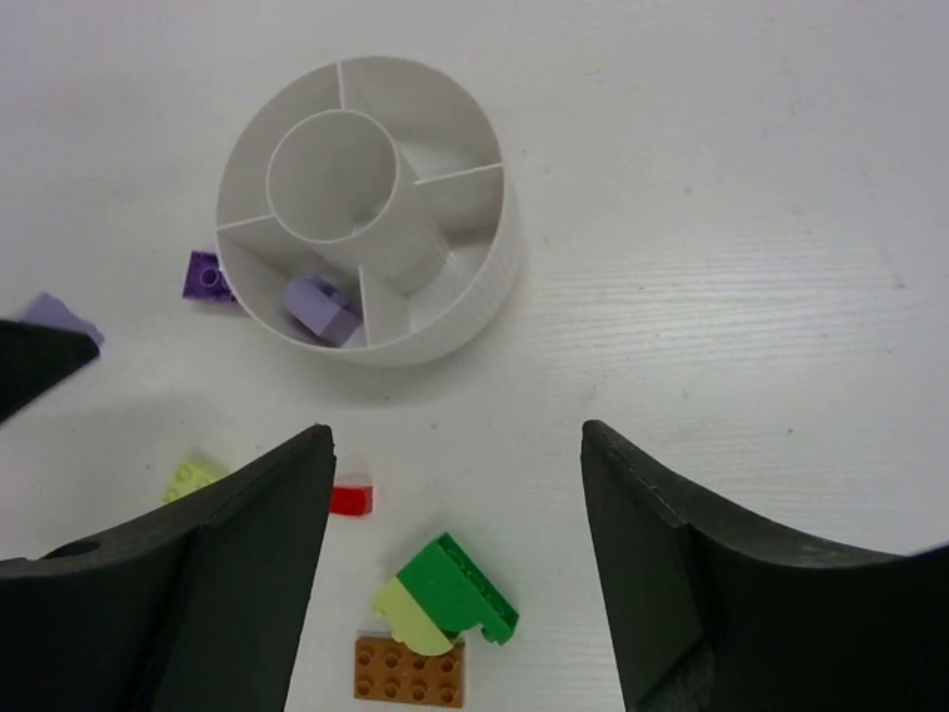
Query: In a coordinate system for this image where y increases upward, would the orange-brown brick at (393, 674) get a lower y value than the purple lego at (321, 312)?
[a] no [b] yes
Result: [b] yes
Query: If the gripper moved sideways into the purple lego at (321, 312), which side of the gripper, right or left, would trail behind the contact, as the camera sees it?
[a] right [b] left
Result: [a] right
